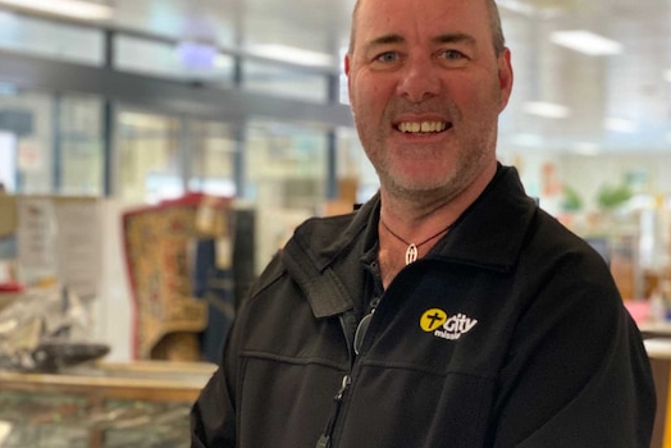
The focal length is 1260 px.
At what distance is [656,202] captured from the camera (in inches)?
556

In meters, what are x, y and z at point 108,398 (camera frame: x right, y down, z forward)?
(-0.61, 0.47, 3.37)

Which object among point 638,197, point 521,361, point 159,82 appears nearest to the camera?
point 521,361

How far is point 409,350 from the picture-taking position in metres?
1.57

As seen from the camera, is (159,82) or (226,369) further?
(159,82)

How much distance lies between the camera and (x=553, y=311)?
1.52 meters

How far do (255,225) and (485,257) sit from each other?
569 cm

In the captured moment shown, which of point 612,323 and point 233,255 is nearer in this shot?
point 612,323

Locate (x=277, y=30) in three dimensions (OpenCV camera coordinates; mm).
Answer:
(-511, -1705, 11043)

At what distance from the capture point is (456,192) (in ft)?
5.49

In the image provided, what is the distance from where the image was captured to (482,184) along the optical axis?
170 cm

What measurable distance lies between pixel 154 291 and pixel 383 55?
15.7 feet

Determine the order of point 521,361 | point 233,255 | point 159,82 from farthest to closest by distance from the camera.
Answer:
1. point 159,82
2. point 233,255
3. point 521,361

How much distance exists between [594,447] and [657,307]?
6.80 m

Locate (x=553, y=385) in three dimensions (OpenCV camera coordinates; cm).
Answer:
(26, 19, 149)

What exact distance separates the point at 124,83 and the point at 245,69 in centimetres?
212

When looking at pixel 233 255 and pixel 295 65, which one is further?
pixel 295 65

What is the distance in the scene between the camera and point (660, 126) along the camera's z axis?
65.1 feet

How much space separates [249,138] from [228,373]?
11534 mm

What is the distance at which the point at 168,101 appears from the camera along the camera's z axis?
38.5 ft

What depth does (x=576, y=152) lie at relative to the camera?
1062 inches

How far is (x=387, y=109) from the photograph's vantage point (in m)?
1.64

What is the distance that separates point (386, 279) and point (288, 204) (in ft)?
36.3
